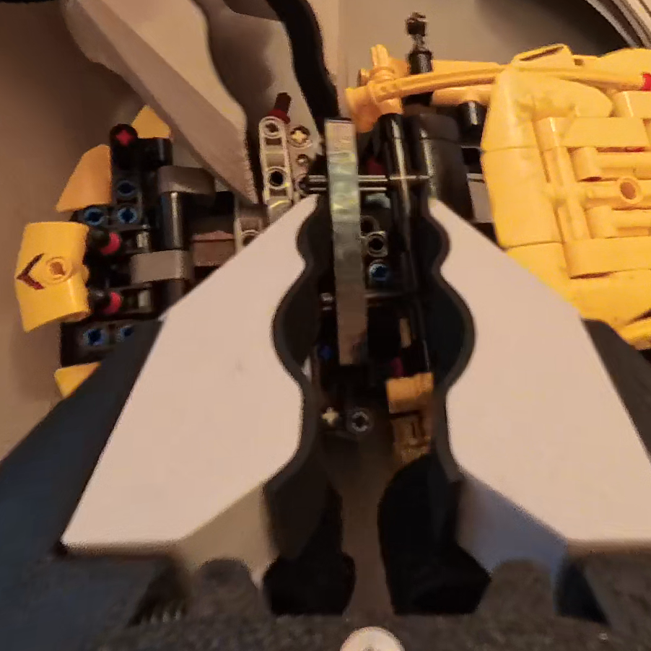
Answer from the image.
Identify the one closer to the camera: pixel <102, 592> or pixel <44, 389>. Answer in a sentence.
Between pixel <102, 592> and pixel <44, 389>, the lens is nearest to pixel <102, 592>.
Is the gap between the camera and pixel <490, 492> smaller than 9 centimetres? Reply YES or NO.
YES.
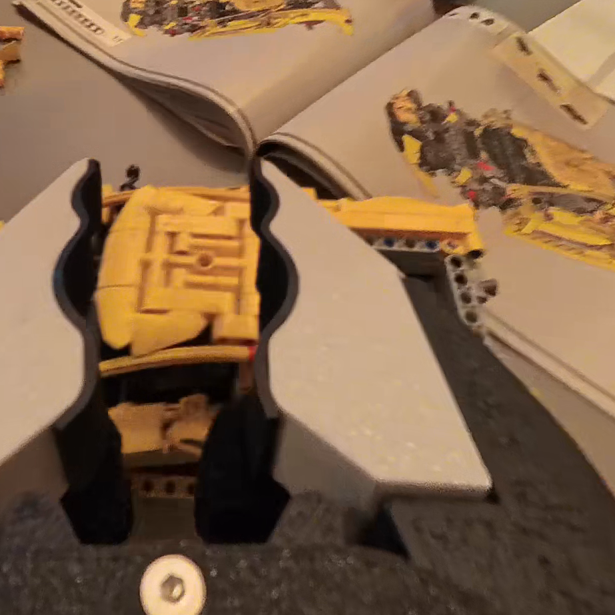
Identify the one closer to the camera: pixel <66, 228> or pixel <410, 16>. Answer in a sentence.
Between pixel <66, 228> and pixel <410, 16>, the lens is nearest to pixel <66, 228>.
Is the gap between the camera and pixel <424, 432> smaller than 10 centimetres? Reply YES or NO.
YES.
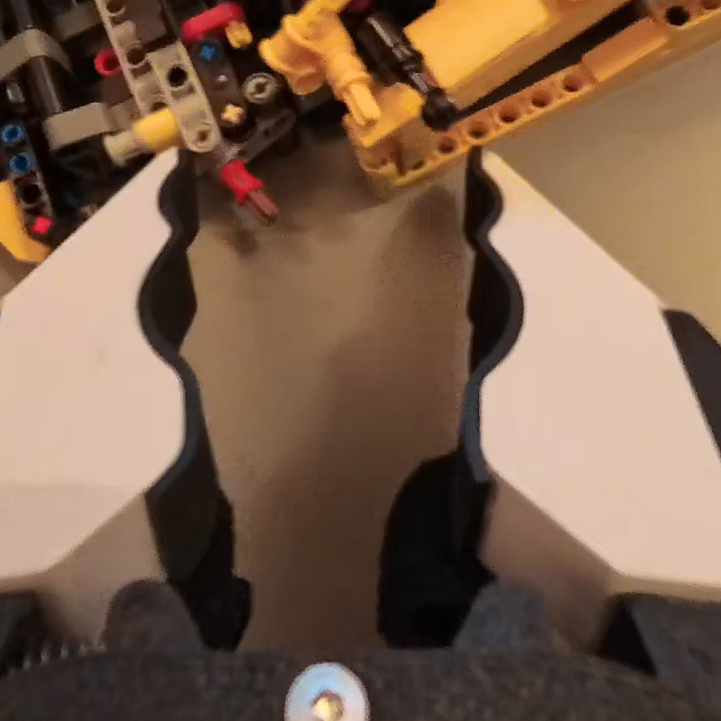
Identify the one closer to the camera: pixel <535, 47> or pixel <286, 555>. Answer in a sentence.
Between pixel <535, 47> and pixel <286, 555>, the lens is nearest to pixel <535, 47>.
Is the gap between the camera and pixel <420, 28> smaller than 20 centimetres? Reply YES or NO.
YES.
